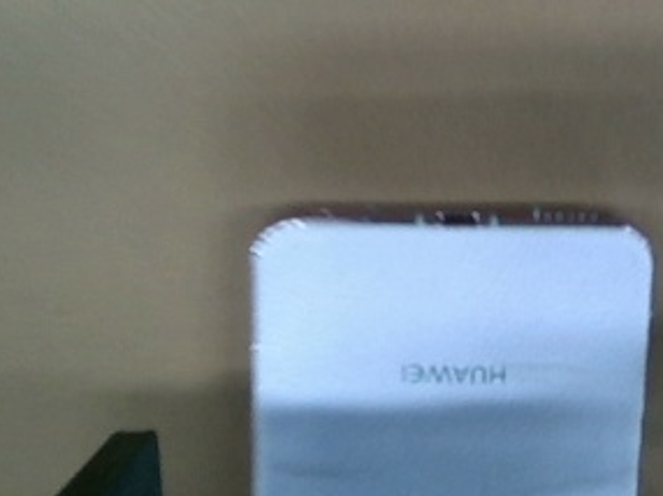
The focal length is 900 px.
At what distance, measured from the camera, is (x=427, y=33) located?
0.586 ft

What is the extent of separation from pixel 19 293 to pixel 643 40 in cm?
13.7

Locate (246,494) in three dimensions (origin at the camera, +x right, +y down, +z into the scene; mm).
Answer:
(-17, 52, 206)

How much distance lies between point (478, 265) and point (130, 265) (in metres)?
0.071

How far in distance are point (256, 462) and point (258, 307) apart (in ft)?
0.106

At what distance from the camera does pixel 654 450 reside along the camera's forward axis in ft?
0.652

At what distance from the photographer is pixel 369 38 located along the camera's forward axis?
0.590 feet

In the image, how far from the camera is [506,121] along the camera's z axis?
182 millimetres

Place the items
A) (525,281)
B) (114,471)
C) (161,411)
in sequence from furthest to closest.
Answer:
(161,411)
(525,281)
(114,471)

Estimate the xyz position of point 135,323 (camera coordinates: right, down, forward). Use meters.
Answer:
(-0.039, 0.015, 0.197)

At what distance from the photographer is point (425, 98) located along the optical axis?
182mm

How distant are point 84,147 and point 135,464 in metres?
0.067

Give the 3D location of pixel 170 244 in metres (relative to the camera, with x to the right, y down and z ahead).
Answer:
(-0.032, -0.001, 0.193)

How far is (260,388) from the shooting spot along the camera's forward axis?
0.187 meters

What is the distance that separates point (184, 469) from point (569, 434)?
0.082 meters

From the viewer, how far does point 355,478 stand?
7.46 inches

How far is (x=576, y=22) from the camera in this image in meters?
0.176

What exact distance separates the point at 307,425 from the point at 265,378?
0.013m

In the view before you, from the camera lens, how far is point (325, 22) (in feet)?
0.589

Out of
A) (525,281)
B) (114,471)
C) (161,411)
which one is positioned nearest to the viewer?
(114,471)

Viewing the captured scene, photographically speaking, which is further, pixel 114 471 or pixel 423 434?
pixel 423 434

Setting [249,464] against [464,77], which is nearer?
[464,77]

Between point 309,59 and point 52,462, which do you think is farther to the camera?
point 52,462
